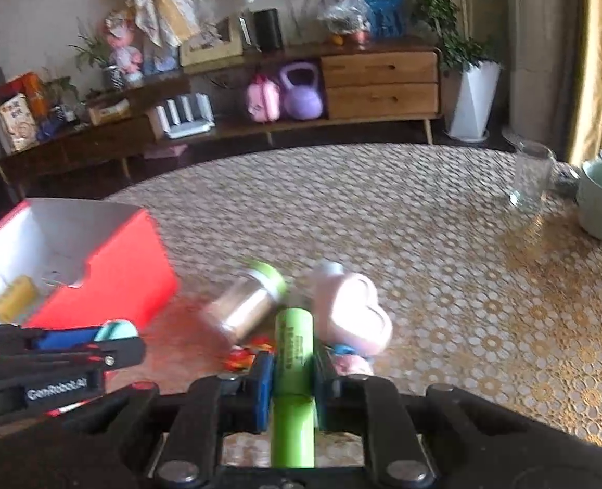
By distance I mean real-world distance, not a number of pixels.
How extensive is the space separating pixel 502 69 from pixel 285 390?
1993mm

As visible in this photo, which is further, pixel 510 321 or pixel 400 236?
pixel 400 236

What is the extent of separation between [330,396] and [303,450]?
2.9 cm

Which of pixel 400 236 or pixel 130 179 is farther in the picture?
pixel 130 179

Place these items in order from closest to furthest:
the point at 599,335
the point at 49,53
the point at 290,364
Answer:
the point at 290,364 → the point at 599,335 → the point at 49,53

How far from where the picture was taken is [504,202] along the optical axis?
0.474 m

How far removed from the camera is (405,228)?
0.456 meters

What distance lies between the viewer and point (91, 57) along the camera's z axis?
1.680 m

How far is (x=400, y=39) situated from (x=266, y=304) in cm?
173.2

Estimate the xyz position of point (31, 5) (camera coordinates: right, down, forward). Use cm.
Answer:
(-158.2, -146.6, 156.1)

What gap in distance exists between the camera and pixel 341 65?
1533 mm

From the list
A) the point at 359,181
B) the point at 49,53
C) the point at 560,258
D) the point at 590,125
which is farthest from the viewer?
the point at 49,53

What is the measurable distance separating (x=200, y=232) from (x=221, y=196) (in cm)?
9.0

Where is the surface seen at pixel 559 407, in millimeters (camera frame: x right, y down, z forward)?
(211, 128, 244)

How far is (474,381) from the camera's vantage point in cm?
28.2

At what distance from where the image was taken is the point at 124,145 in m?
1.806

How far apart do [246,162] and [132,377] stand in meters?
0.437

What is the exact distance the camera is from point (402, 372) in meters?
0.302

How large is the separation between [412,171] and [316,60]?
1.223 m

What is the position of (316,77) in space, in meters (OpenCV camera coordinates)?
(0.068, -0.745, 1.623)

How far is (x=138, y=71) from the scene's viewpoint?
181.7cm

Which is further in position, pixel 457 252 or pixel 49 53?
pixel 49 53

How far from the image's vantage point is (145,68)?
5.957 feet
